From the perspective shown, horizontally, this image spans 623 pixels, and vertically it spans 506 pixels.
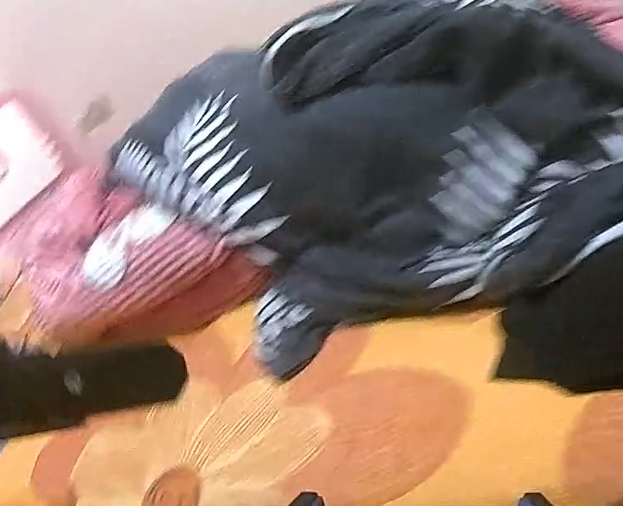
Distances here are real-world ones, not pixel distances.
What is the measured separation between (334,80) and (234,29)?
1302 mm

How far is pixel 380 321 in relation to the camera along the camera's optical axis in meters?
0.63

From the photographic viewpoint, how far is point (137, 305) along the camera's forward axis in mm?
787

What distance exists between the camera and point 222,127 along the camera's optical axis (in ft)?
2.52

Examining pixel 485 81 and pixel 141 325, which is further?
pixel 141 325

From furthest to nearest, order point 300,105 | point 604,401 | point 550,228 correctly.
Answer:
1. point 300,105
2. point 550,228
3. point 604,401

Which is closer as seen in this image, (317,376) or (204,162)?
(317,376)

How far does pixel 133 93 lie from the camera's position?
6.703ft

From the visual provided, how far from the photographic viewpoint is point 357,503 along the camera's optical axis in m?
0.45

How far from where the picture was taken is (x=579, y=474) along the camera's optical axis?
1.242ft

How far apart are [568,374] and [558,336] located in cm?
4.1

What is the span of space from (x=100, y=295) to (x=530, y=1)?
2.133 ft

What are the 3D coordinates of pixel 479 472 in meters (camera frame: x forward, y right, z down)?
(0.419, 0.125, 0.165)

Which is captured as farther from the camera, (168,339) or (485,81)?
(168,339)

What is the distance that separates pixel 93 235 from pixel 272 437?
1.542 feet

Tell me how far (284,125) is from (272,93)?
5.3 centimetres

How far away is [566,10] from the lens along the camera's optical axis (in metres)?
0.59

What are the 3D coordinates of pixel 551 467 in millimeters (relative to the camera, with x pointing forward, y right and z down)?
(393, 174, 155)

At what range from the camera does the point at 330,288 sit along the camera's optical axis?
0.67m

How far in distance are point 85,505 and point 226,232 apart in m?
0.36

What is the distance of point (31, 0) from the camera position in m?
1.91

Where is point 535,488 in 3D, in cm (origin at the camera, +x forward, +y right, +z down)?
(38.9, 16.1, 16.9)

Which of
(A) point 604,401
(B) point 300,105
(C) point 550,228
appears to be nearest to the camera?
(A) point 604,401
